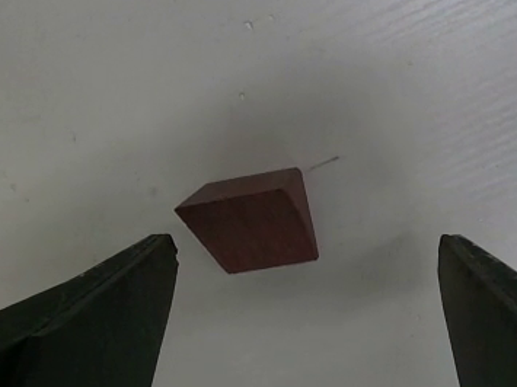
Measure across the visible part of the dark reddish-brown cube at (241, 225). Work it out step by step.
True size ≈ 3.1 cm
Endpoints: (194, 234), (308, 213)
Size in pixels = √((308 - 194)² + (234 - 213)²) = 116 px
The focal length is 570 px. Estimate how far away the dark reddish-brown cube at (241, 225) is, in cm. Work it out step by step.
Distance = focal length · true size / size in pixels = 570 · 3.1 / 116 = 15.2 cm
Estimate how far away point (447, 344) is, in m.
0.174
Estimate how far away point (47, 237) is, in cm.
17.7
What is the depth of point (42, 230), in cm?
17.6
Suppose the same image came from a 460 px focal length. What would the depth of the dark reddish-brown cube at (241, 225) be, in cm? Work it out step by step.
Distance = focal length · true size / size in pixels = 460 · 3.1 / 116 = 12.3 cm
